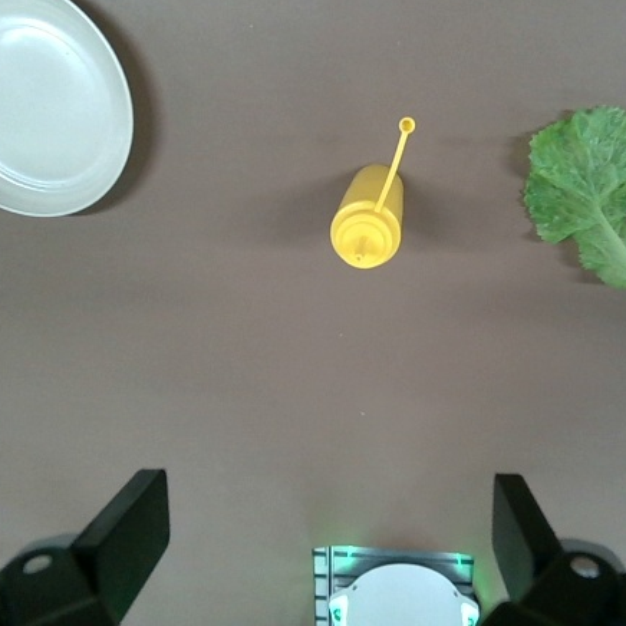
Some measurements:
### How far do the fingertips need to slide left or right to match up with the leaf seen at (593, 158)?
right: 7.8 in

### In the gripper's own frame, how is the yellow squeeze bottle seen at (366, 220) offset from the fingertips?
right: 0.4 in, up: 3.1 in and forward: 8.1 in

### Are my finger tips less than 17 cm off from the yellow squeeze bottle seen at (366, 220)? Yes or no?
no

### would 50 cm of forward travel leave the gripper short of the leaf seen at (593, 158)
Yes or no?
no

